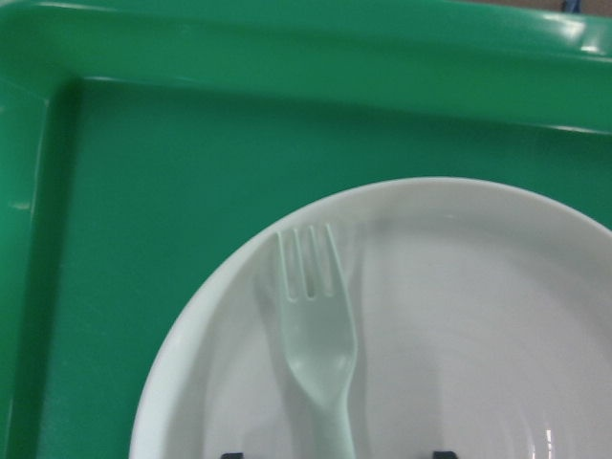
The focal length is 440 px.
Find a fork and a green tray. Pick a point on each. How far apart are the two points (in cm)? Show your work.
Fork: pixel (317, 327), depth ≈ 15.0 cm
Green tray: pixel (166, 126), depth ≈ 15.7 cm
Difference across the image ≈ 8.7 cm
Depth difference = 15.7 - 15.0 = 0.7 cm
Total distance = √(difference across the image² + depth difference²) = √(8.7² + 0.7²) = 8.7 cm
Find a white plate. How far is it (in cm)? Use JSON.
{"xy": [479, 281], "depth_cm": 15.1}
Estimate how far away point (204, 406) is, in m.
0.149
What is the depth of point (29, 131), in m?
0.152
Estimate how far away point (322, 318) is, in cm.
15.0
